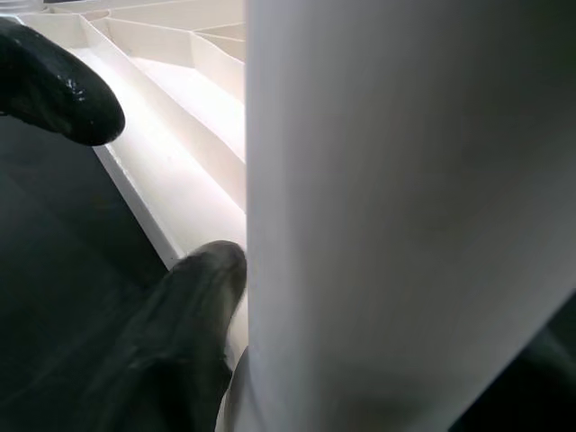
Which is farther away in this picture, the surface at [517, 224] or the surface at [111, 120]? The surface at [111, 120] is further.
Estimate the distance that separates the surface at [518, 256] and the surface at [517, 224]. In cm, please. Approximately 0.6 centimetres.
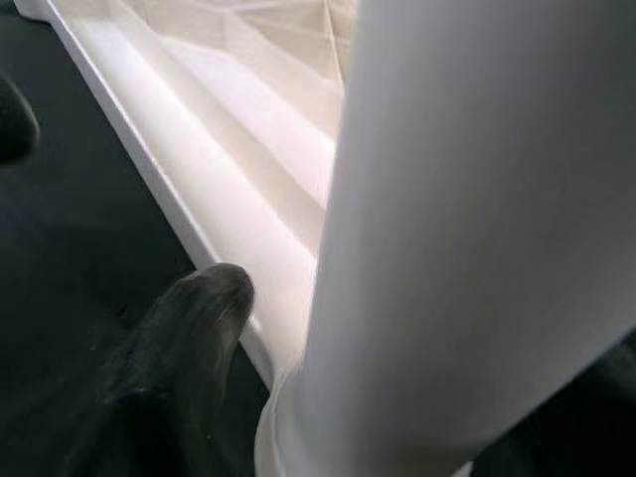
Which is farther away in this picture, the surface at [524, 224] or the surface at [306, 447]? The surface at [306, 447] is further.
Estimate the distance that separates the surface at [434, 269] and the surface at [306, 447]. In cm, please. Approximately 4.3 centimetres.
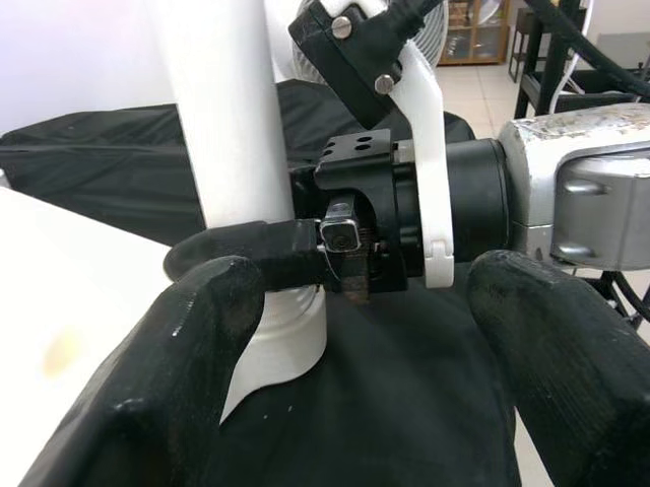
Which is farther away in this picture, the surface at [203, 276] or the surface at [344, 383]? The surface at [344, 383] is further.
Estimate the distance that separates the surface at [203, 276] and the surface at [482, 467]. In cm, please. Approximately 15.1 centimetres.
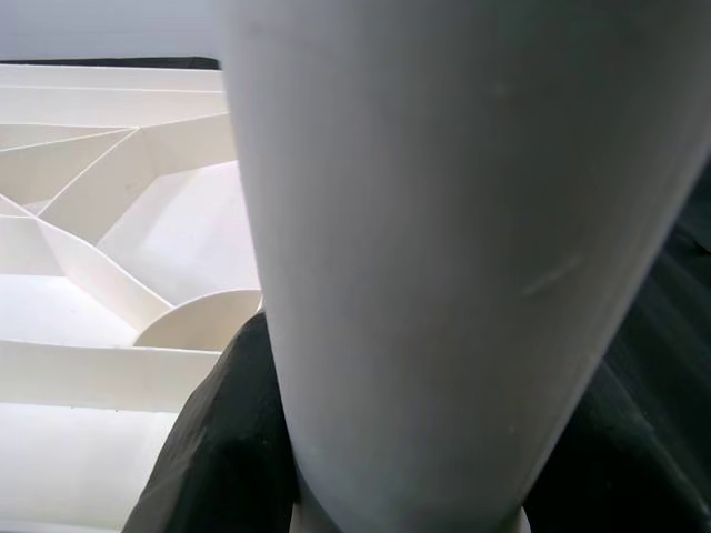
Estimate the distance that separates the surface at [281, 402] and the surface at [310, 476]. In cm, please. Approximately 1.1 centimetres.
